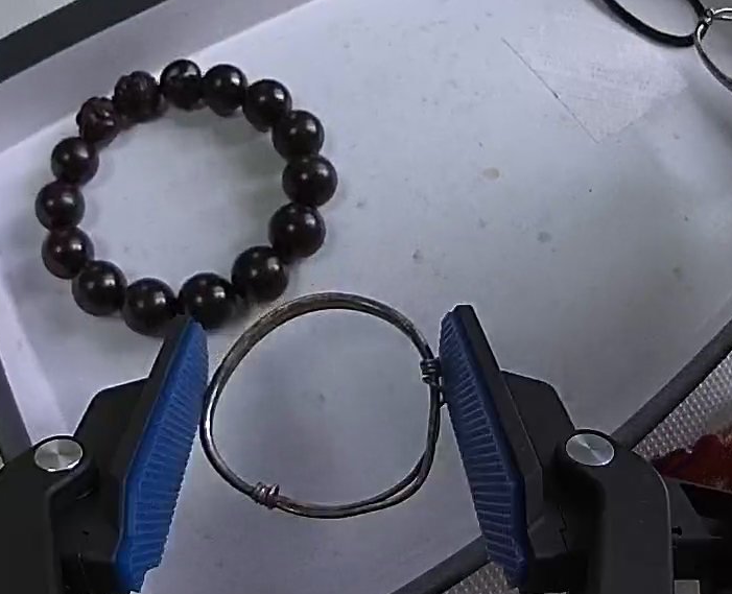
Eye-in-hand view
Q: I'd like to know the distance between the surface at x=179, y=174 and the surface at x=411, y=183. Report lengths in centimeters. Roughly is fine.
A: 7cm.
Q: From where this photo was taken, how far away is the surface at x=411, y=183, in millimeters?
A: 180mm.
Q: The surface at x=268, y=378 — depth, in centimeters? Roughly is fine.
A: 16cm.
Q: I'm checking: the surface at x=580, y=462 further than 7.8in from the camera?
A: No.
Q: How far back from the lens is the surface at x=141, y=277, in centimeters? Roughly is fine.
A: 17cm.
